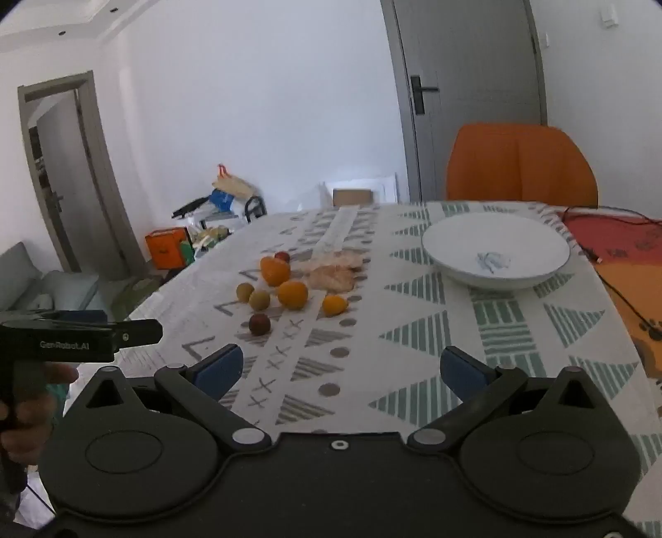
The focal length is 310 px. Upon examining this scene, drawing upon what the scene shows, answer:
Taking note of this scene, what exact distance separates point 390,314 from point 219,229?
6.492 feet

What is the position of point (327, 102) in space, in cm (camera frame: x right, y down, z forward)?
(-7.4, -103.7, 166.0)

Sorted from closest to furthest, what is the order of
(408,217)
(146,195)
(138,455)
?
(138,455), (408,217), (146,195)

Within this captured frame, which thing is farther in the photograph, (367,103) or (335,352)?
(367,103)

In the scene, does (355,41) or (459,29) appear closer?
(459,29)

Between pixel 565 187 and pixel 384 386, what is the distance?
0.829 meters

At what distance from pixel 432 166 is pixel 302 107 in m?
0.869

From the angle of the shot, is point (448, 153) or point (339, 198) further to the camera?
point (339, 198)

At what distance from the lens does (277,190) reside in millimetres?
2039

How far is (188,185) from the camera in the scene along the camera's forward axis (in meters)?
2.195

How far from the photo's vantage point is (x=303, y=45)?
58.97 inches

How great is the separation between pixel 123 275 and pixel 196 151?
1.541m

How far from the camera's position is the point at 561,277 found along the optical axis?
12.87 inches

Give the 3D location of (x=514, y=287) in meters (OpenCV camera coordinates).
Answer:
(0.193, 0.015, 0.304)

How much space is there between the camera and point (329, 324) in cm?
34.3

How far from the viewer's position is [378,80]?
4.979 ft

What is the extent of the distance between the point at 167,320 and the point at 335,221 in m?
0.376

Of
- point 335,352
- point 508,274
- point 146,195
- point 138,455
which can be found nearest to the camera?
point 138,455

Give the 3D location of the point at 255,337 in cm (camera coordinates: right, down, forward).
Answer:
(-9.7, 7.3, 34.3)

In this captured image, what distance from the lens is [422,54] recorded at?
4.495 feet

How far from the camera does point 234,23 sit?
1.475m

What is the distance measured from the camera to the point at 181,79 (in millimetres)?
1756

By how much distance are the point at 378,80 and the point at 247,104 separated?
0.878 metres
